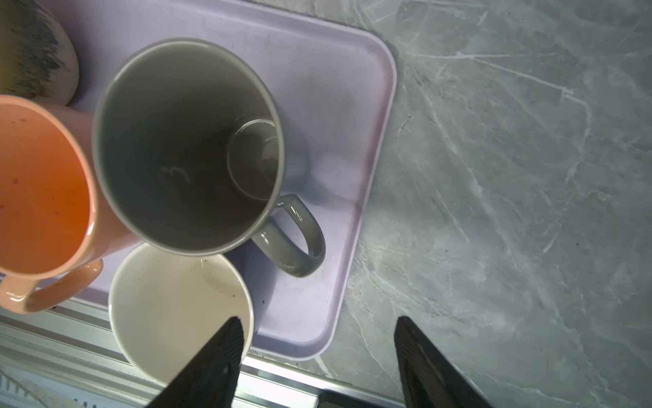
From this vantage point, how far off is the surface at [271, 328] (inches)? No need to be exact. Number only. 9
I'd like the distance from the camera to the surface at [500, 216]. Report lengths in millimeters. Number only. 202
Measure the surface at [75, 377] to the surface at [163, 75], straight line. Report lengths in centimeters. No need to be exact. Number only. 33
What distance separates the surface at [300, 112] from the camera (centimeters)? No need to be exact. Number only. 20
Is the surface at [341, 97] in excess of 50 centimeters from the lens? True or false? False.
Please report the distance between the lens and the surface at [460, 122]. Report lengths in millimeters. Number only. 195
